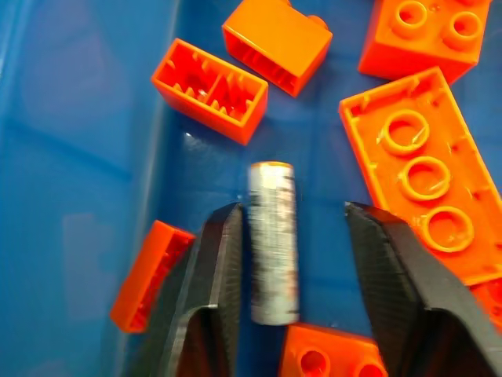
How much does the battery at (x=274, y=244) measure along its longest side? About 52mm
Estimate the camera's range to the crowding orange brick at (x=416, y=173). About 100mm
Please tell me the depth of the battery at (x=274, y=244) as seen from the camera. About 99mm
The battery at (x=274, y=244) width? About 15mm
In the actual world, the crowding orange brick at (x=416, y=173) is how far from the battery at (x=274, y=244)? About 52mm
